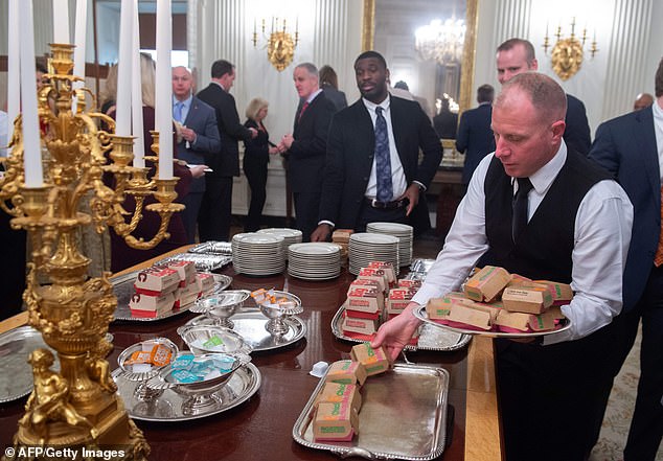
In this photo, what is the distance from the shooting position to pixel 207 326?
133cm

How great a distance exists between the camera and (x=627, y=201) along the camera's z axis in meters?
1.51

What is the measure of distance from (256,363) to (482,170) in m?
0.95

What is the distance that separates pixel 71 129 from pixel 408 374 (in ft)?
2.82

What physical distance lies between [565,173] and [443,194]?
4889 mm

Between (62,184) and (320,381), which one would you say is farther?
(320,381)

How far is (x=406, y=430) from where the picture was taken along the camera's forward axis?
40.3 inches

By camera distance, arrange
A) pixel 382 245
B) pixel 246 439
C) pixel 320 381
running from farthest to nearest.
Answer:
pixel 382 245 → pixel 320 381 → pixel 246 439

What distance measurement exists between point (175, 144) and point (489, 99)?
352cm

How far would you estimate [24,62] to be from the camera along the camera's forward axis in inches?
24.4

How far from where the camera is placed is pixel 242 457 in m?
0.92

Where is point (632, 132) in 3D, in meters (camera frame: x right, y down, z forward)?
(1.18, -0.39, 2.17)

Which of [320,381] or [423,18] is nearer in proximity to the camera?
[320,381]

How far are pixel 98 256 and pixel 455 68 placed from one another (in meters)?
5.03

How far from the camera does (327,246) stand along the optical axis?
2.20m

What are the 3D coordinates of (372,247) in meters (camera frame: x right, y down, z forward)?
(0.16, 0.06, 2.08)

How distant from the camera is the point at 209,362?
1.10 meters

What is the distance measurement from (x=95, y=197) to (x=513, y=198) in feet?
4.06

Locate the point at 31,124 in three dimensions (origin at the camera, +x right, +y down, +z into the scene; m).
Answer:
(-0.34, -0.12, 0.62)

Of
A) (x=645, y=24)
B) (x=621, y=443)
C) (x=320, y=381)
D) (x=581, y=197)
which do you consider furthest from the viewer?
(x=645, y=24)

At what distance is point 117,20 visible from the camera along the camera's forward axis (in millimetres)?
7621

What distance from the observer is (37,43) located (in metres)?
6.54

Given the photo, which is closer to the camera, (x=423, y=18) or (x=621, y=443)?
(x=621, y=443)
